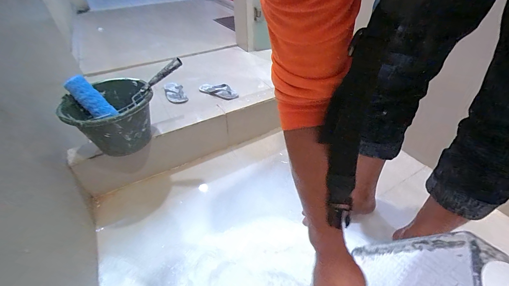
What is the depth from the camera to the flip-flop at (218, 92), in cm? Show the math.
Edges: (201, 85), (238, 96)
True size across the line of sight ≈ 21.6 cm
Size in pixels = √((238 - 201)² + (96 - 85)²) = 39 px
Focal length ≈ 240 px
Distance from the camera = focal length × true size / size in pixels = 240 × 21.6 / 39 = 132.9 cm
